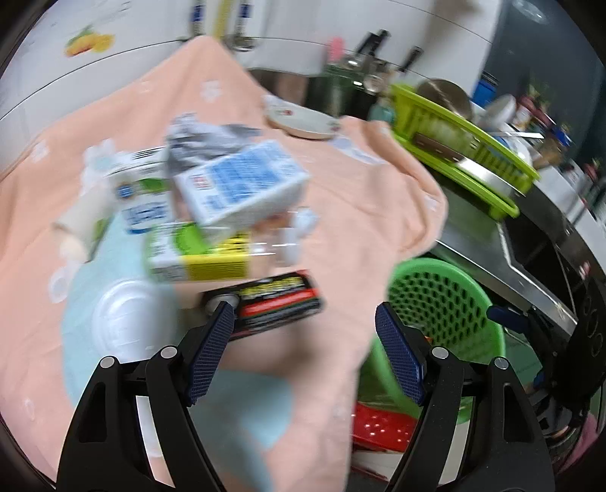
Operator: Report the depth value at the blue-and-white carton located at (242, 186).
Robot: 192 millimeters
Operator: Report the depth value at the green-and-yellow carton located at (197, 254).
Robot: 194 millimeters
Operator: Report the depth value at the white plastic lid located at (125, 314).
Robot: 178 millimeters
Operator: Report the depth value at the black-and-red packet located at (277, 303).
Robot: 204 millimeters
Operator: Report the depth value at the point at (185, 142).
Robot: 185 millimeters
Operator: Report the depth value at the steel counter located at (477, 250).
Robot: 359 millimeters
